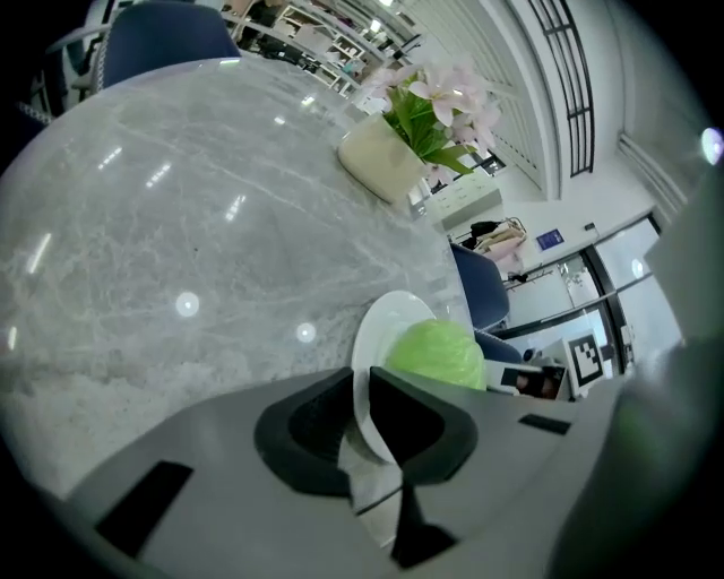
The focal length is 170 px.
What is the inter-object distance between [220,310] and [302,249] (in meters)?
0.082

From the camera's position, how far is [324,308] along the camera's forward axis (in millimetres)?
139

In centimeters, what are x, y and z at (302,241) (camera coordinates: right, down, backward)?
(-5.3, -4.3, -14.6)

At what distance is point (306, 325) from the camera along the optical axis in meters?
0.123

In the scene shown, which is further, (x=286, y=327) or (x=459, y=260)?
(x=459, y=260)

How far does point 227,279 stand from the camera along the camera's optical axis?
0.095 m

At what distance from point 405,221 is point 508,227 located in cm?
311.6

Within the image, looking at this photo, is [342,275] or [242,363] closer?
[242,363]

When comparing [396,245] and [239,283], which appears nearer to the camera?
[239,283]

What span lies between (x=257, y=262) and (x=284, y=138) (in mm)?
196

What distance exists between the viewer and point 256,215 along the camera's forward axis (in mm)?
122

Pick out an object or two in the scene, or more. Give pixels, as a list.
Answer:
- white flowerpot (378,165)

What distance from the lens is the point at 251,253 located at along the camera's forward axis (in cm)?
11.2

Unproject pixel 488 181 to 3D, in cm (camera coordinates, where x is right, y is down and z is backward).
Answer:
(254.7, -216.6, -262.8)

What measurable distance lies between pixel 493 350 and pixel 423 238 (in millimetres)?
331

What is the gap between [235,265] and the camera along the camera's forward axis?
0.333 ft

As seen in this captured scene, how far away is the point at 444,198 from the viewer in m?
3.391

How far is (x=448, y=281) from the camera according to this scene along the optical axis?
1.150 ft
